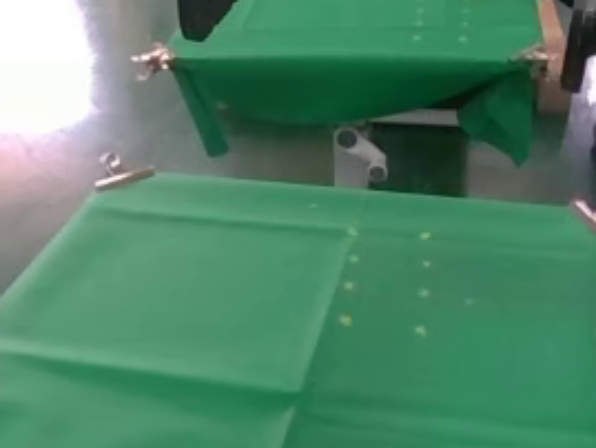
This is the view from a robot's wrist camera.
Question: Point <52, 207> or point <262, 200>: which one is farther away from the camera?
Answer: point <52, 207>

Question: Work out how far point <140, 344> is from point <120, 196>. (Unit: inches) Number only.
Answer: 11.1

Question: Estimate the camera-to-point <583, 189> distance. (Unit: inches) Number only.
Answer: 91.9

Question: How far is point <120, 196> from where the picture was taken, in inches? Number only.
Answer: 44.0

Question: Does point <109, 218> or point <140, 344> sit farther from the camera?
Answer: point <109, 218>

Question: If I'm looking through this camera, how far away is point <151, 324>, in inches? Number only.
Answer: 35.9

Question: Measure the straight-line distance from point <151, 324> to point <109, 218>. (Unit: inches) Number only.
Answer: 8.0

